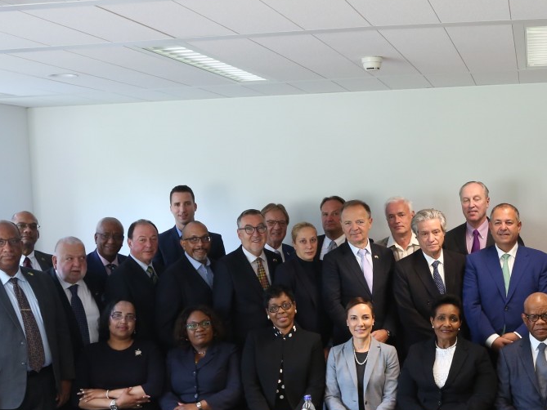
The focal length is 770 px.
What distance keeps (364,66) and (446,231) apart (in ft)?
5.33

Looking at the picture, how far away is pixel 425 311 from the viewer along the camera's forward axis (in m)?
5.28

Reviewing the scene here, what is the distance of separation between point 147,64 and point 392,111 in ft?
7.97

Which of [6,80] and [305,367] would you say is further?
[6,80]

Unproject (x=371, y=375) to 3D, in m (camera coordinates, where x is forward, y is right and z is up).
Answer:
(4.71, 0.61, -1.07)

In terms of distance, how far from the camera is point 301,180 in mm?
7498

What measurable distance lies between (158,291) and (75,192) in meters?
2.83

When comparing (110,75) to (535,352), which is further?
(110,75)

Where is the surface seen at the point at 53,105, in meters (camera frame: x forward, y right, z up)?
(8.19, -2.14, 0.97)

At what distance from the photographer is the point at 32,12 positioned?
4232 mm

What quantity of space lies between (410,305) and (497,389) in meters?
0.96

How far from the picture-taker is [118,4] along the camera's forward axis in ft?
13.3

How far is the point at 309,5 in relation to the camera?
4010mm

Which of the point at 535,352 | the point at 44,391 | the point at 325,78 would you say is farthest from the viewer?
the point at 325,78

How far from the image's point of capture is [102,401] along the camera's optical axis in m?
5.04

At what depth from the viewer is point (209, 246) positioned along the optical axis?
6.15 meters

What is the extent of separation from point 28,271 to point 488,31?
3376 millimetres

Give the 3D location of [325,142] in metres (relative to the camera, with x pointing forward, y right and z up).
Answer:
(7.42, 0.51, 0.60)

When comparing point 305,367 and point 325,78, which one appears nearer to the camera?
point 305,367

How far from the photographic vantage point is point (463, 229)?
6058mm

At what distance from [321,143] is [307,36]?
2705 mm

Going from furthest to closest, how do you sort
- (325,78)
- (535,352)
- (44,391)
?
(325,78), (44,391), (535,352)

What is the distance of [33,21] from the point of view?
14.6 feet
